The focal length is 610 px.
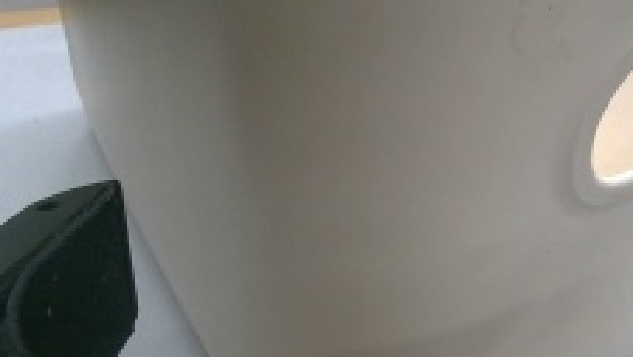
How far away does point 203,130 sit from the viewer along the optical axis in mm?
96

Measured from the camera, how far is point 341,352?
108 millimetres

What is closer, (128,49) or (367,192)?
(367,192)

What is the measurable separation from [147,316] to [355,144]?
0.139 meters

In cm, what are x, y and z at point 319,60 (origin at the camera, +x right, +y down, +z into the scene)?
(0.1, -1.5, 7.8)

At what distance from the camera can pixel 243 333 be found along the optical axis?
12.8 cm

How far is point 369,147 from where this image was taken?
8.2 centimetres

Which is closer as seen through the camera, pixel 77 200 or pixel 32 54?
pixel 77 200

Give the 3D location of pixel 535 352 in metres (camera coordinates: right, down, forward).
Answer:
(0.050, 0.040, 0.134)

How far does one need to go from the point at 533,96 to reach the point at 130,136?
13.2 centimetres

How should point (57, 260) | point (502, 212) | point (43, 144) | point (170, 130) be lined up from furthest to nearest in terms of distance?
point (43, 144)
point (170, 130)
point (502, 212)
point (57, 260)

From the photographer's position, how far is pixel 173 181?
0.135 metres

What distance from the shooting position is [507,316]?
0.115 metres

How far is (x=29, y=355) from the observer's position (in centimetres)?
6.8

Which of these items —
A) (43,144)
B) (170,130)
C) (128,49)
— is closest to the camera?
(170,130)

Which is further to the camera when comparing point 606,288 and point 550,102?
point 606,288

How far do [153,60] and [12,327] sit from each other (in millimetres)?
59

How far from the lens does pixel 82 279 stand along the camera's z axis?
0.079m

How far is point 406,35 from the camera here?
0.242 ft

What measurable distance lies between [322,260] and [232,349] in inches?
2.16

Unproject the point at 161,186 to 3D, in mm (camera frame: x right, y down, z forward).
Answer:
(-38, 2, 157)

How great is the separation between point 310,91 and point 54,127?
0.236m

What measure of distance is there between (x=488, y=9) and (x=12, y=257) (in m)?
0.062
